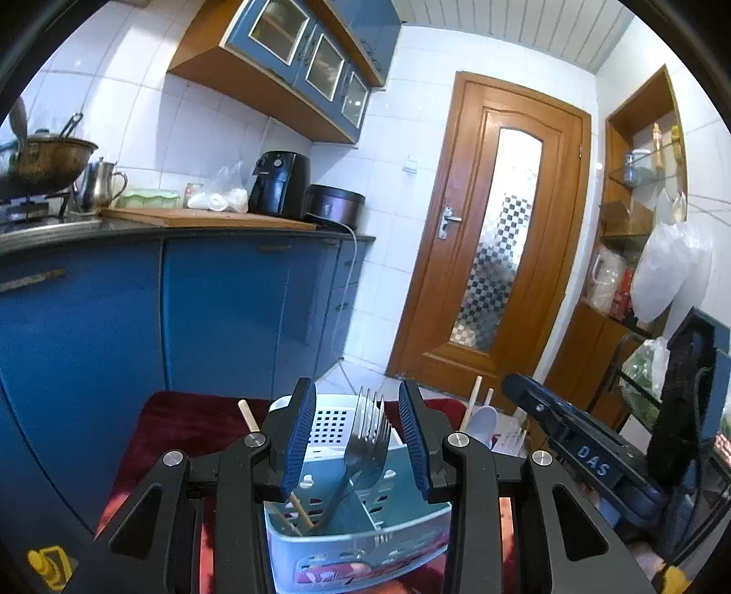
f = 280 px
Of the point at (x=271, y=251) and the point at (x=451, y=268), the camera is farther from the point at (x=451, y=268).
The depth of the point at (x=399, y=123) is 1.34 m.
Judging by eye, the point at (x=397, y=207) is 1.47 m from the camera.
